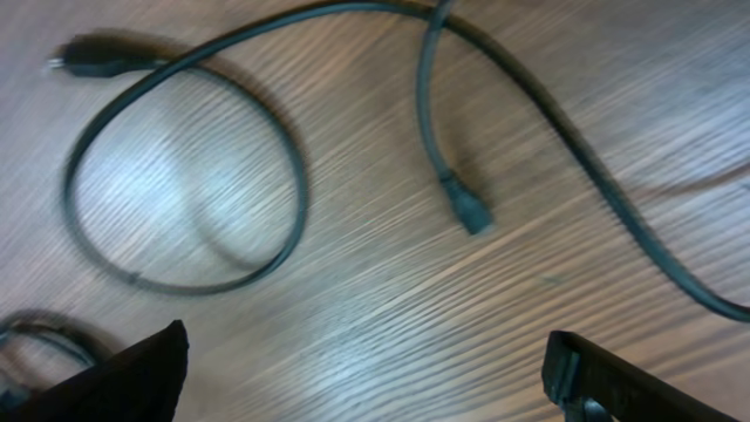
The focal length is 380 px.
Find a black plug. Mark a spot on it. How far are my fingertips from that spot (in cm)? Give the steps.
Where the fingertips would meet: at (370, 349), depth ≈ 9.5 cm
Black plug: at (470, 209), depth ≈ 20.3 cm
Ahead = object depth - fingertip depth = 20.3 - 9.5 = 10.8 cm
Right of the fingertips ≈ 5.3 cm
Down from the fingertips ≈ -3.5 cm
Straight-line distance = √(ahead² + right² + down²) = √(10.8² + 5.3² + (-3.5)²) = 12.5 cm
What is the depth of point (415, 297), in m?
0.232
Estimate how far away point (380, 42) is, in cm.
17.7
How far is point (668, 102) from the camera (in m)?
0.173
